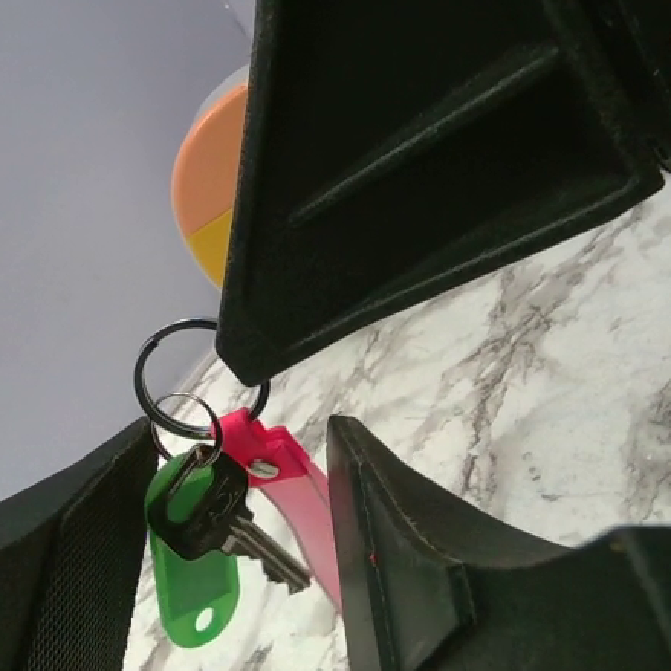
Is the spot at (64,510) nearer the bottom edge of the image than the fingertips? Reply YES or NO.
YES.
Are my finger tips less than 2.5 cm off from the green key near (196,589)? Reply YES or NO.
NO.
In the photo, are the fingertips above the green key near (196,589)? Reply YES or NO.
YES.
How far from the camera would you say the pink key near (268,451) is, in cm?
14.2 cm.
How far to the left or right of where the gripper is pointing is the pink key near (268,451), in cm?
0.6 cm to the right.
